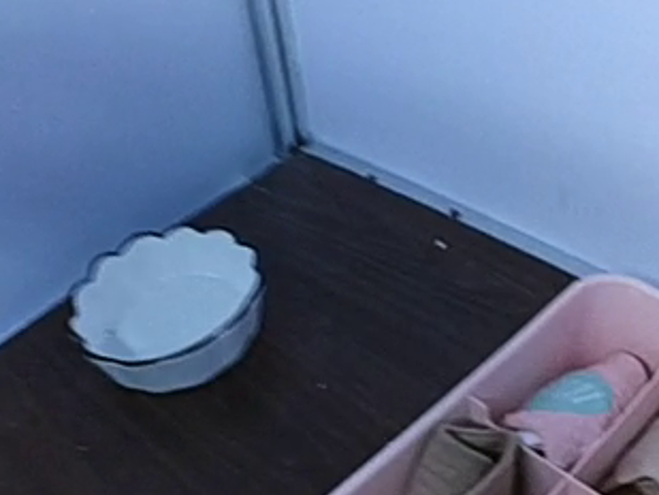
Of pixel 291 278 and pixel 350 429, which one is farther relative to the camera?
pixel 291 278

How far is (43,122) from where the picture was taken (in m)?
0.564

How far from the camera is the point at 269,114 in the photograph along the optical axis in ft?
2.376

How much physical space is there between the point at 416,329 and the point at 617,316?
147 millimetres

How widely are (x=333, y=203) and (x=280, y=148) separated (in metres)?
0.155

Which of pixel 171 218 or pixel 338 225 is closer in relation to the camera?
pixel 338 225

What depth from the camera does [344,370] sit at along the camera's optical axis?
1.515 ft

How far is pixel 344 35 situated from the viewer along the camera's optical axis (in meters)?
0.613

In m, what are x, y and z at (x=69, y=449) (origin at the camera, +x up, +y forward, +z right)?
(-0.127, 0.439, -0.172)

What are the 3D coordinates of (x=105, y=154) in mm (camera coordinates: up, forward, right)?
(83, 616, -197)

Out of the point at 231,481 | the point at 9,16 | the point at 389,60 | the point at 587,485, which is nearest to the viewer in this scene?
the point at 587,485

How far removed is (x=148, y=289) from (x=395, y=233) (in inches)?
7.69

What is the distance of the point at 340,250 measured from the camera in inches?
22.06

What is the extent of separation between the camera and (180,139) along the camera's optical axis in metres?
0.667

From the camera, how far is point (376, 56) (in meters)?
0.596

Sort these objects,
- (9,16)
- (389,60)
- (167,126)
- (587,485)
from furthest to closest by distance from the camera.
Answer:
(167,126) > (389,60) > (9,16) > (587,485)

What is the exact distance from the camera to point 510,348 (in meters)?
0.342

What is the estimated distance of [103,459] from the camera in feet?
1.407

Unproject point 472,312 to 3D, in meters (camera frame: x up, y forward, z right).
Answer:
(-0.044, 0.485, 0.097)

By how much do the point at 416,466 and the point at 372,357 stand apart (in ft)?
0.509

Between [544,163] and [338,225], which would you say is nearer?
[544,163]

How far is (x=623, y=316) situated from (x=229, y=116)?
1.459 feet

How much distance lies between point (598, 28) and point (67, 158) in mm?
431
